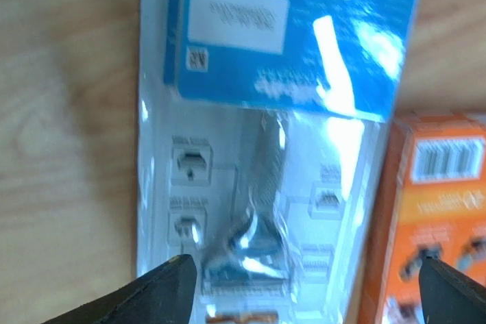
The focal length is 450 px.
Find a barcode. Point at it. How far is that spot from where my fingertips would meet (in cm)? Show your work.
Where the fingertips would meet: pixel (307, 266), depth ≈ 14.9 cm
Barcode: pixel (450, 156), depth ≈ 18.9 cm
Forward = object depth - fingertip depth = 18.9 - 14.9 = 4.0 cm
Right of the fingertips ≈ 6.1 cm
Down from the fingertips ≈ -4.2 cm
Straight-line distance = √(forward² + right² + down²) = √(4.0² + 6.1² + (-4.2)²) = 8.4 cm
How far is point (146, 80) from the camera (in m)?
0.16
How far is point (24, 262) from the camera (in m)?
0.18
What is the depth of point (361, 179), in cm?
20.2
